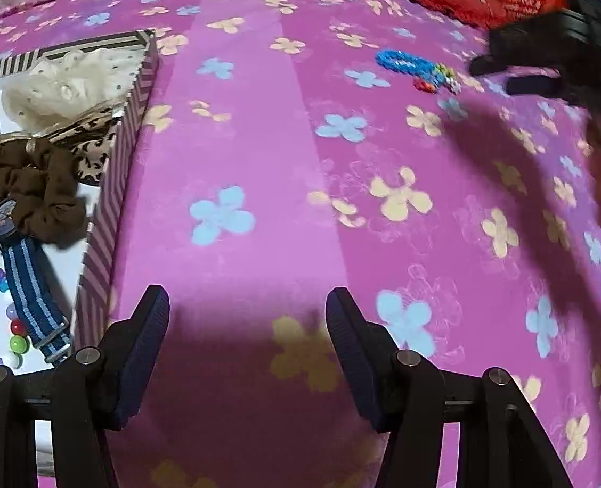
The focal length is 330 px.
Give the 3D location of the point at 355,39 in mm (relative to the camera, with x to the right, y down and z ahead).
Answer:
(78, -251, 348)

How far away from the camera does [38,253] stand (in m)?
0.134

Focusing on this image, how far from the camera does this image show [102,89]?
193 millimetres

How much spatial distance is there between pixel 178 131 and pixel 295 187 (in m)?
0.095

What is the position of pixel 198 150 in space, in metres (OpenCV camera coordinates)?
(-0.067, -0.062, 0.204)

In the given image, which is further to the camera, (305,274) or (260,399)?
(305,274)

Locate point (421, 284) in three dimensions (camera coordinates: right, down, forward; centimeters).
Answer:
(7.0, 2.4, 17.9)

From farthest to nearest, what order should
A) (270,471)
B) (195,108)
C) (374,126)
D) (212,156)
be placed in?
1. (374,126)
2. (195,108)
3. (212,156)
4. (270,471)

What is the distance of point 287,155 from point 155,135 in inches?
3.72

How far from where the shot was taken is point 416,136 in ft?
0.830

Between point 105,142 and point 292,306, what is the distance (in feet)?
0.470

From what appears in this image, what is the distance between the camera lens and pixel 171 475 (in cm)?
10.8

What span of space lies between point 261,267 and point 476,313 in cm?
13.1

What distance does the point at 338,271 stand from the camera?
0.574ft

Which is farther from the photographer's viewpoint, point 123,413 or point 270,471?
point 270,471

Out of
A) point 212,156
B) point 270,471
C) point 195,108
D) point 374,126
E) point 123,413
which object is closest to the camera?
point 123,413

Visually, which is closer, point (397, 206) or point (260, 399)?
point (260, 399)

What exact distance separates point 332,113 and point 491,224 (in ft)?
0.501

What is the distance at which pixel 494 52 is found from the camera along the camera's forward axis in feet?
0.593

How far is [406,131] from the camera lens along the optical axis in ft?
0.832

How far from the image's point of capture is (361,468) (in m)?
0.124

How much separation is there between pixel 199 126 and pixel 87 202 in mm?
97

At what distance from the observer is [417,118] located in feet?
0.880
